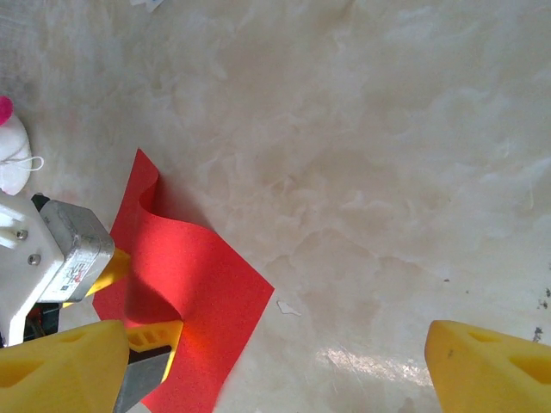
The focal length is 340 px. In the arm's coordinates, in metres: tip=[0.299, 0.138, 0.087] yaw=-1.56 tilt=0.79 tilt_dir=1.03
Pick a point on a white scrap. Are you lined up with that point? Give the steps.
White scrap: pixel (287, 308)
Going straight down, the gripper lands at: (388, 278)
Error right in the image ~ -0.057 m
Error up in the image ~ -0.027 m
Image right, in the arm's axes = (cos(yaw), sin(yaw)) = (cos(-1.56), sin(-1.56)) = (0.011, -1.000)
Image up, in the arm's axes = (-sin(yaw), cos(yaw)) = (1.000, 0.011)
Move = error right * image right + error up * image up = -0.057 * (0.011, -1.000) + (-0.027) * (1.000, 0.011) = (-0.028, 0.057) m
New position = tip + move = (0.299, 0.138) + (-0.028, 0.057) = (0.271, 0.195) m
Distance to move = sqrt((-0.028)**2 + 0.057**2) = 0.064 m
Lined up (within 0.02 m)? 0.064 >= 0.02, so no
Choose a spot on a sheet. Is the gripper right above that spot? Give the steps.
Sheet: pixel (197, 275)
Going straight down, the gripper lands at: (388, 278)
Error right in the image ~ -0.136 m
Error up in the image ~ -0.022 m
Image right, in the arm's axes = (cos(yaw), sin(yaw)) = (cos(-1.56), sin(-1.56)) = (0.011, -1.000)
Image up, in the arm's axes = (-sin(yaw), cos(yaw)) = (1.000, 0.011)
Move = error right * image right + error up * image up = -0.136 * (0.011, -1.000) + (-0.022) * (1.000, 0.011) = (-0.023, 0.136) m
New position = tip + move = (0.299, 0.138) + (-0.023, 0.136) = (0.276, 0.274) m
Distance to move = sqrt((-0.023)**2 + 0.136**2) = 0.138 m
Lined up (within 0.02 m)? 0.138 >= 0.02, so no
